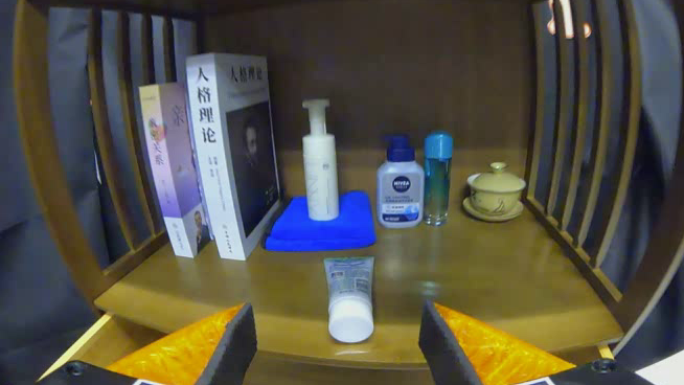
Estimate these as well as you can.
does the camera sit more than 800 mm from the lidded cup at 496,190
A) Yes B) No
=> B
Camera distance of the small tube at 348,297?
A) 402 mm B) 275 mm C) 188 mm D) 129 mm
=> B
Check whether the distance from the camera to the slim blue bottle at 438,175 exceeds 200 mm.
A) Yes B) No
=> A
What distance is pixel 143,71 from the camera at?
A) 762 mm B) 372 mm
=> B
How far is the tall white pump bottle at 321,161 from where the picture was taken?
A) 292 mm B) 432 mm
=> B
